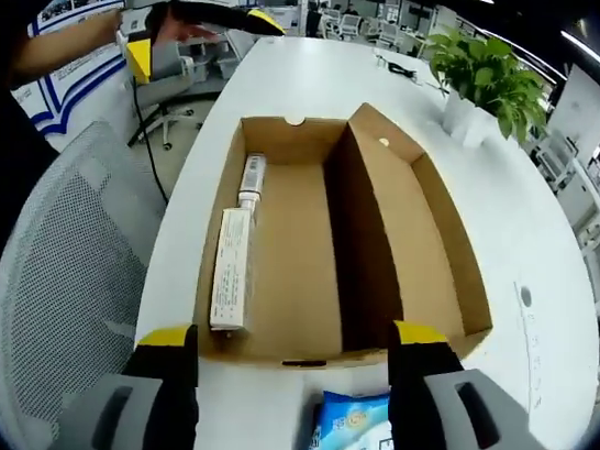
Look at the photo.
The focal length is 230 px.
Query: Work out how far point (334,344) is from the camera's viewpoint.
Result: 21.8 cm
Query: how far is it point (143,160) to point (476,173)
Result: 199.6 cm
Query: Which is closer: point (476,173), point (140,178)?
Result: point (140,178)
